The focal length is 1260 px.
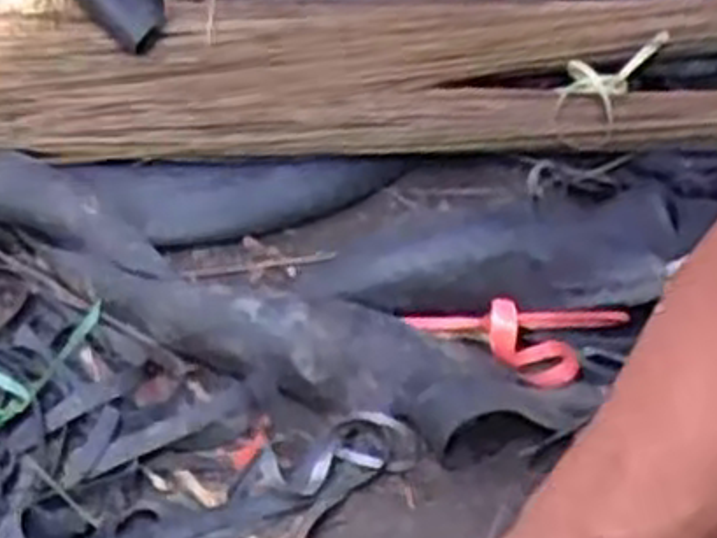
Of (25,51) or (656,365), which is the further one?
(25,51)

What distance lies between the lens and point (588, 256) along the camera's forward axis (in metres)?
0.877

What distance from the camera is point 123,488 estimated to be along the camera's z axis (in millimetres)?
735

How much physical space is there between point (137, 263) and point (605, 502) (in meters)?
0.522

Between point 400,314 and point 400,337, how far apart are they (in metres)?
0.034

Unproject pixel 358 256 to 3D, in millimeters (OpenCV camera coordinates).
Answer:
(0, -9, 907)

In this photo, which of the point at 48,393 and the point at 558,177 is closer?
the point at 48,393

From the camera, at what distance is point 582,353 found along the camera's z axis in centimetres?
87.1

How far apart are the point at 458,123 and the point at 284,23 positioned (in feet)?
0.526

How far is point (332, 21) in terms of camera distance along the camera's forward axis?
3.264ft

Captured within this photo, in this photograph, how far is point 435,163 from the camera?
988 mm

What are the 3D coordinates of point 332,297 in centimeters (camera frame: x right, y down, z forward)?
(-1.8, 1.9, 87.0)

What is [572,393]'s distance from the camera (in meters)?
0.856

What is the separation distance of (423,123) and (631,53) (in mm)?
190

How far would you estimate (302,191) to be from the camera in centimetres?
96.6

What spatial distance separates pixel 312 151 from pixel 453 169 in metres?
0.115

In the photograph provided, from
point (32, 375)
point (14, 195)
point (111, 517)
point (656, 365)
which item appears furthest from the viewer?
point (14, 195)

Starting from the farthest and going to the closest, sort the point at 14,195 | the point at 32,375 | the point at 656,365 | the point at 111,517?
the point at 14,195 → the point at 32,375 → the point at 111,517 → the point at 656,365

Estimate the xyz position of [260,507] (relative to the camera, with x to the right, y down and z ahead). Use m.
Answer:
(-0.059, 0.142, 0.757)

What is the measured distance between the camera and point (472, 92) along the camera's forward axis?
3.231 ft

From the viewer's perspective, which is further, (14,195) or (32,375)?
(14,195)

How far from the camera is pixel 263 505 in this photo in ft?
2.489

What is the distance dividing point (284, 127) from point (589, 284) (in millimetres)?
253
